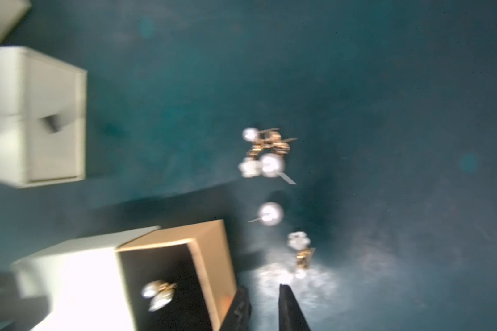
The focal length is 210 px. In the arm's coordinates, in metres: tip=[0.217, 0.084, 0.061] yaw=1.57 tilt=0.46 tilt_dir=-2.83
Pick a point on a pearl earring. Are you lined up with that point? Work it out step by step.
Pearl earring: at (271, 213)
Going straight down, the gripper lands at: (268, 254)
Offset right in the image ≈ 0.003 m
Offset up in the image ≈ 0.029 m
Image right, in the arm's axes = (cos(yaw), sin(yaw)) = (cos(1.57), sin(1.57)) = (0.001, 1.000)
Image up, in the arm's axes = (-sin(yaw), cos(yaw)) = (-1.000, 0.001)
Move = offset right × image right + offset up × image up = 0.003 × (0.001, 1.000) + 0.029 × (-1.000, 0.001) = (-0.029, 0.003) m
Target = tip + move = (0.217, 0.084) + (-0.029, 0.003) = (0.188, 0.087) m
Length of the move = √((-0.029)² + 0.003²) = 0.029 m
Lined up (within 0.02 m)? 0.029 ≥ 0.02, so no
